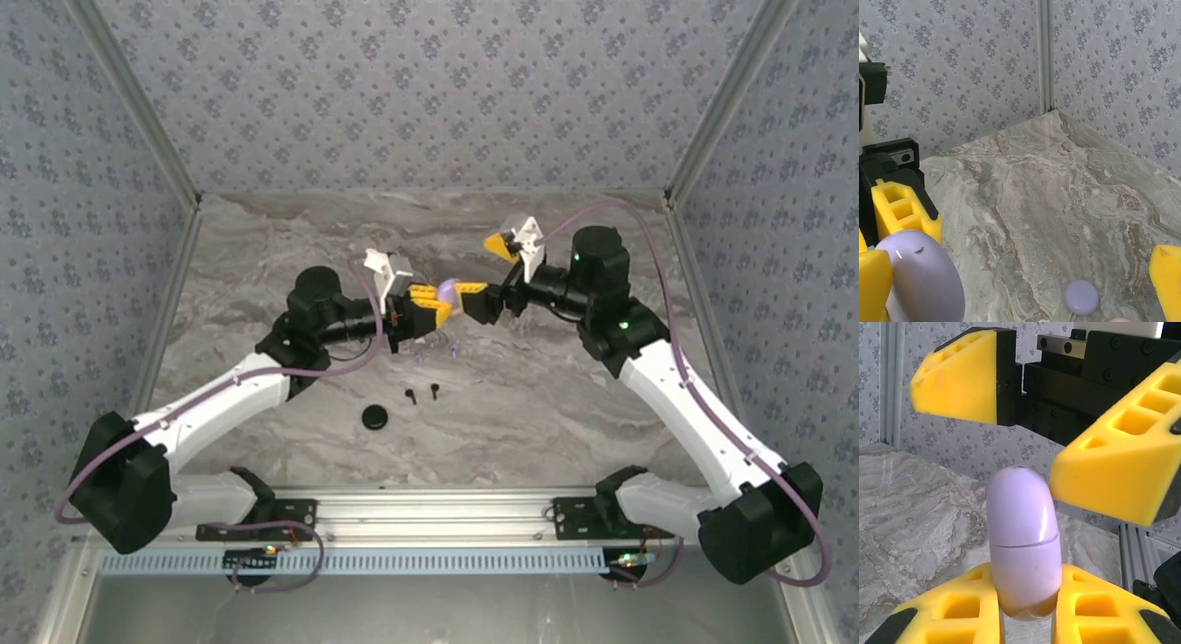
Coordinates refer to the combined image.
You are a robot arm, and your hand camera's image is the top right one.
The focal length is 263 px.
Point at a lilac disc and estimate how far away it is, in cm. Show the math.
Location: (1081, 297)
Edges: (1070, 309), (1093, 286)
Apparent size = sqrt((1093 - 1070)^2 + (309 - 286)^2) = 33 px
True size ≈ 4.9 cm
Depth = focal length * true size / apparent size = 263 * 4.9 / 33 = 39.1 cm
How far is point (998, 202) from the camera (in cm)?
56.8
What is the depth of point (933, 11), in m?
0.623
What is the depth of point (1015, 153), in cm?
70.6
